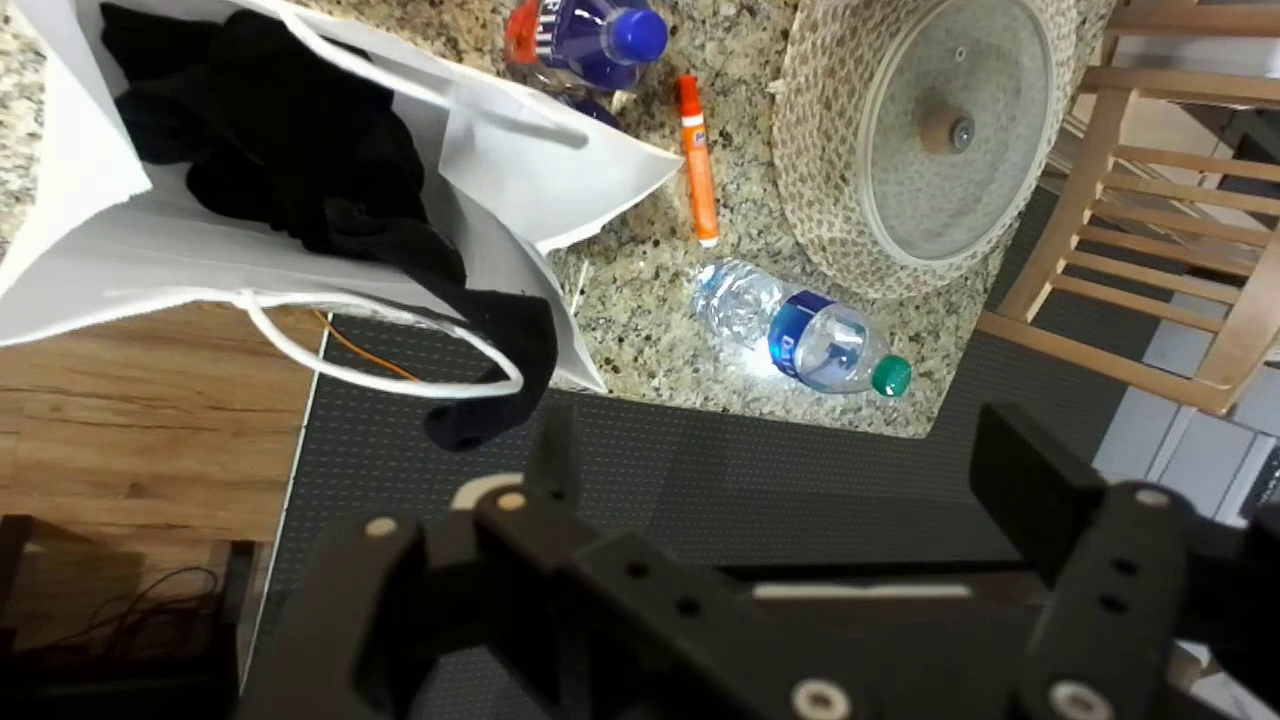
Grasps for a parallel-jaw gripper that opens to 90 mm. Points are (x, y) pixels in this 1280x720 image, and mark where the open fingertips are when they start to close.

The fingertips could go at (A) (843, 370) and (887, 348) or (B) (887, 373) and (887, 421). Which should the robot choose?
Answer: A

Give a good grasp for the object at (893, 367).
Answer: [[864, 339], [866, 390]]

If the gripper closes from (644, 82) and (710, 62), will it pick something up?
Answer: No

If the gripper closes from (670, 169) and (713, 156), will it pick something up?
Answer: Yes

